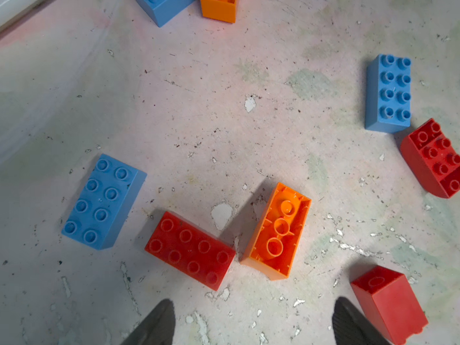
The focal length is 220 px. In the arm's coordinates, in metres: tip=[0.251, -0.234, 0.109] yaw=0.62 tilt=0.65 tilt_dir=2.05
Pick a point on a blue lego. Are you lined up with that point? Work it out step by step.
Blue lego: pixel (102, 201)
Going straight down, the gripper lands at: (243, 263)
Error right in the image ≈ -0.108 m
Error up in the image ≈ 0.045 m
Image right, in the arm's axes = (cos(yaw), sin(yaw)) = (cos(0.62), sin(0.62)) = (0.814, 0.581)
Image up, in the arm's axes = (-sin(yaw), cos(yaw)) = (-0.581, 0.814)
Move = error right * image right + error up * image up = -0.108 * (0.814, 0.581) + 0.045 * (-0.581, 0.814) = (-0.114, -0.026) m
New position = tip + move = (0.251, -0.234) + (-0.114, -0.026) = (0.137, -0.260) m
Length of the move = sqrt((-0.114)^2 + (-0.026)^2) = 0.117 m
Lined up (within 0.02 m)? 0.117 >= 0.02, so no
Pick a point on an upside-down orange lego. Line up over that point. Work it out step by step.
Upside-down orange lego: pixel (276, 232)
Going straight down, the gripper lands at: (243, 263)
Error right in the image ≈ 0.025 m
Error up in the image ≈ 0.023 m
Image right, in the arm's axes = (cos(yaw), sin(yaw)) = (cos(0.62), sin(0.62)) = (0.814, 0.581)
Image up, in the arm's axes = (-sin(yaw), cos(yaw)) = (-0.581, 0.814)
Move = error right * image right + error up * image up = 0.025 * (0.814, 0.581) + 0.023 * (-0.581, 0.814) = (0.007, 0.033) m
New position = tip + move = (0.251, -0.234) + (0.007, 0.033) = (0.258, -0.201) m
Length of the move = sqrt(0.007^2 + 0.033^2) = 0.034 m
Already lined up (within 0.02 m)? 0.034 >= 0.02, so no
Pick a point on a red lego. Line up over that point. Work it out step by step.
Red lego: pixel (189, 250)
Going straight down, the gripper lands at: (243, 263)
Error right in the image ≈ -0.041 m
Error up in the image ≈ 0.010 m
Image right, in the arm's axes = (cos(yaw), sin(yaw)) = (cos(0.62), sin(0.62)) = (0.814, 0.581)
Image up, in the arm's axes = (-sin(yaw), cos(yaw)) = (-0.581, 0.814)
Move = error right * image right + error up * image up = -0.041 * (0.814, 0.581) + 0.010 * (-0.581, 0.814) = (-0.039, -0.016) m
New position = tip + move = (0.251, -0.234) + (-0.039, -0.016) = (0.212, -0.250) m
Length of the move = sqrt((-0.039)^2 + (-0.016)^2) = 0.042 m
Already lined up (within 0.02 m)? 0.042 >= 0.02, so no
